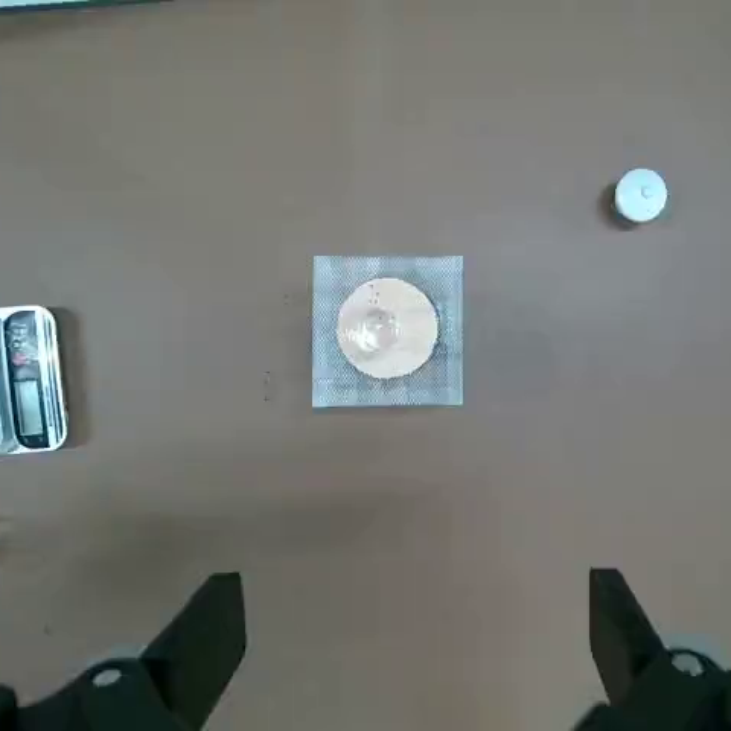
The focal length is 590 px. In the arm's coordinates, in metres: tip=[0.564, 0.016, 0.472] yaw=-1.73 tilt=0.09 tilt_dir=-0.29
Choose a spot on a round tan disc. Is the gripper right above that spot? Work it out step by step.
Round tan disc: at (386, 320)
Going straight down, the gripper lands at: (443, 408)
Error right in the picture ≈ -0.045 m
Error up in the picture ≈ 0.086 m
Picture right, in the arm's axes = (cos(yaw), sin(yaw)) = (cos(-1.73), sin(-1.73)) = (-0.159, -0.987)
Picture up, in the arm's axes = (-sin(yaw), cos(yaw)) = (0.987, -0.159)
Move = error right * picture right + error up * picture up = -0.045 * (-0.159, -0.987) + 0.086 * (0.987, -0.159) = (0.092, 0.031) m
New position = tip + move = (0.564, 0.016) + (0.092, 0.031) = (0.656, 0.047) m
Length of the move = sqrt(0.092^2 + 0.031^2) = 0.097 m
Lined up (within 0.02 m)? 0.097 >= 0.02, so no
